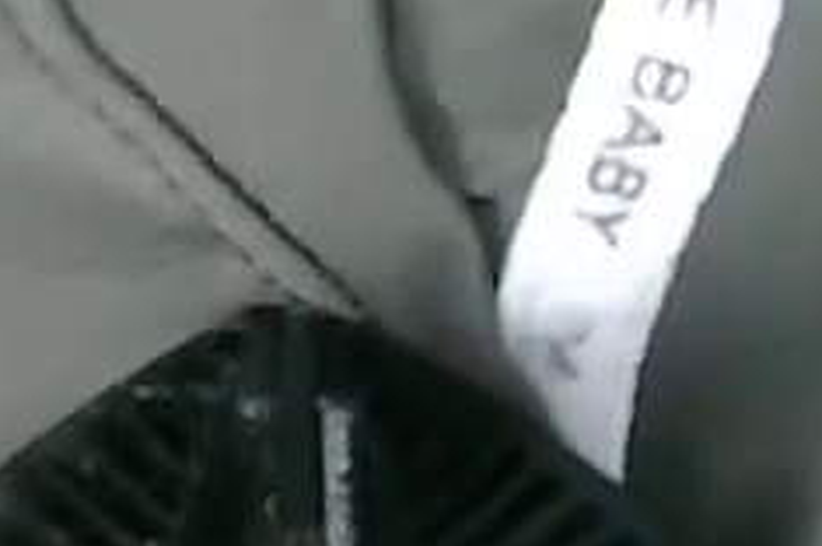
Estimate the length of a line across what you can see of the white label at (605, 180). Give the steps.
True size ≈ 1.2 cm
Endpoints: (546, 159), (697, 213)
Size in the image = √((697 − 546)² + (213 − 159)²) = 160 px
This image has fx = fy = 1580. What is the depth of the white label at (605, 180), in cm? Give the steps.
Depth = focal length × true size / size in the image = 1580 × 1.2 / 160 = 11.8 cm
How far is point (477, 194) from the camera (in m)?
0.11
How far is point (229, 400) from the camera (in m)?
0.12
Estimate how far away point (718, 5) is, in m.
0.11
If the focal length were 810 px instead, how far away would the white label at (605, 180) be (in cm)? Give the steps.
Depth = focal length × true size / size in the image = 810 × 1.2 / 160 = 6.1 cm
